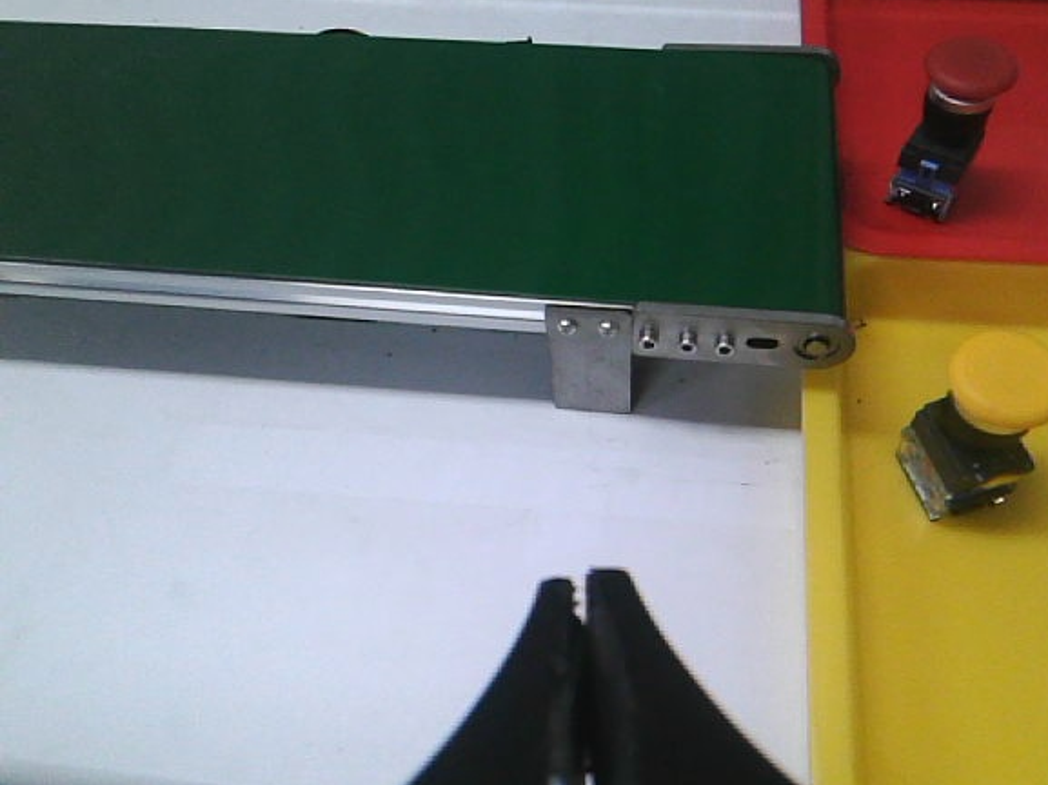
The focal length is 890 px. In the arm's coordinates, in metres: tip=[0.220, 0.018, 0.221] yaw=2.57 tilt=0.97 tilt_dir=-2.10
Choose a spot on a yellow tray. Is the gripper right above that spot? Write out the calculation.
Yellow tray: pixel (963, 676)
Going straight down, the gripper lands: below the picture
Offset right in the picture ~ 0.118 m
Offset up in the picture ~ 0.063 m
Picture right, in the arm's axes = (cos(yaw), sin(yaw)) = (cos(2.57), sin(2.57)) = (-0.841, 0.541)
Picture up, in the arm's axes = (-sin(yaw), cos(yaw)) = (-0.541, -0.841)
Move = offset right * picture right + offset up * picture up = 0.118 * (-0.841, 0.541) + 0.063 * (-0.541, -0.841) = (-0.133, 0.011) m
Target = tip + move = (0.220, 0.018) + (-0.133, 0.011) = (0.087, 0.029) m
Distance to move = sqrt((-0.133)**2 + 0.011**2) = 0.133 m
Lined up (within 0.02 m)? 0.133 >= 0.02, so no
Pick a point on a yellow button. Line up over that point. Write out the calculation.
Yellow button: pixel (998, 413)
Going straight down, the gripper lands: below the picture
Offset right in the picture ~ 0.124 m
Offset up in the picture ~ 0.124 m
Picture right, in the arm's axes = (cos(yaw), sin(yaw)) = (cos(2.57), sin(2.57)) = (-0.841, 0.541)
Picture up, in the arm's axes = (-sin(yaw), cos(yaw)) = (-0.541, -0.841)
Move = offset right * picture right + offset up * picture up = 0.124 * (-0.841, 0.541) + 0.124 * (-0.541, -0.841) = (-0.171, -0.037) m
Target = tip + move = (0.220, 0.018) + (-0.171, -0.037) = (0.049, -0.019) m
Distance to move = sqrt((-0.171)**2 + (-0.037)**2) = 0.175 m
Lined up already (within 0.02 m)? 0.175 >= 0.02, so no
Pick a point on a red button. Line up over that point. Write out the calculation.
Red button: pixel (956, 89)
Going straight down, the gripper lands: below the picture
Offset right in the picture ~ 0.148 m
Offset up in the picture ~ 0.283 m
Picture right, in the arm's axes = (cos(yaw), sin(yaw)) = (cos(2.57), sin(2.57)) = (-0.841, 0.541)
Picture up, in the arm's axes = (-sin(yaw), cos(yaw)) = (-0.541, -0.841)
Move = offset right * picture right + offset up * picture up = 0.148 * (-0.841, 0.541) + 0.283 * (-0.541, -0.841) = (-0.278, -0.158) m
Target = tip + move = (0.220, 0.018) + (-0.278, -0.158) = (-0.058, -0.140) m
Distance to move = sqrt((-0.278)**2 + (-0.158)**2) = 0.320 m
Lined up already (within 0.02 m)? 0.320 >= 0.02, so no
